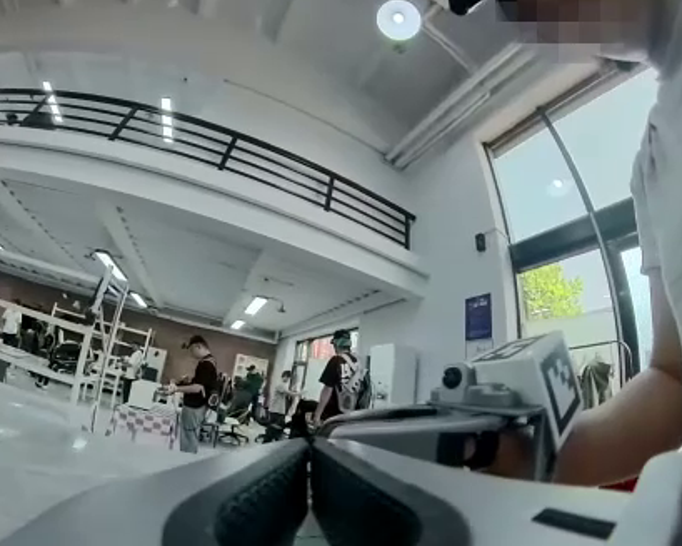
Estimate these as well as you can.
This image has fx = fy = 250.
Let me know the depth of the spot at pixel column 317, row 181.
3.09 meters
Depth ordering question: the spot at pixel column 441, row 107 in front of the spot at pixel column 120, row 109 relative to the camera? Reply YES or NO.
NO
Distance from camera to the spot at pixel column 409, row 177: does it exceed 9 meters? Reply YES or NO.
NO
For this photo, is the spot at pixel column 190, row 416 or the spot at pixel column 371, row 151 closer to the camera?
the spot at pixel column 190, row 416
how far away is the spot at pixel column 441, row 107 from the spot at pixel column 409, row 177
1.29 meters
